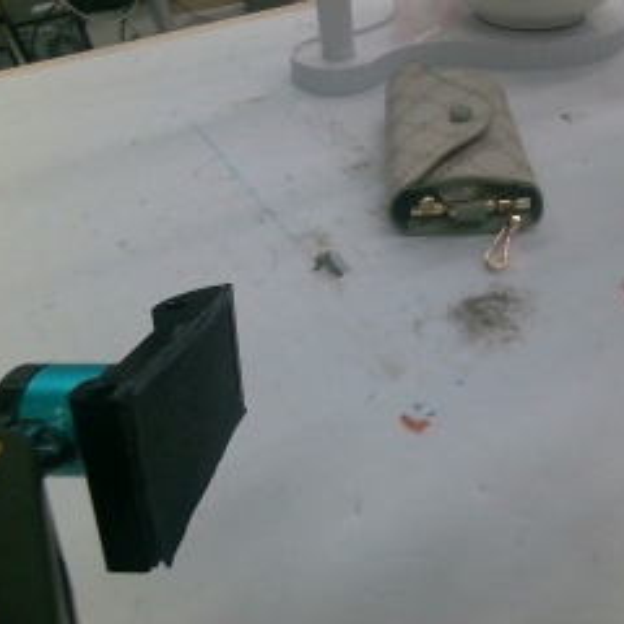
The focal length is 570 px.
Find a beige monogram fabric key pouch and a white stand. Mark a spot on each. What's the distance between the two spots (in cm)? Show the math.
Beige monogram fabric key pouch: at (461, 183), depth ≈ 22.4 cm
White stand: at (430, 32), depth ≈ 36.1 cm
Gap in the image plane ≈ 12.8 cm
Depth gap = 36.1 - 22.4 = 13.7 cm
Distance = √(gap in the image plane² + depth gap²) = √(12.8² + 13.7²) = 18.7 cm
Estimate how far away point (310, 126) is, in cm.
30.6
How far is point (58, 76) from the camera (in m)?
0.361
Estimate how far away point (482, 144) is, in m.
0.237
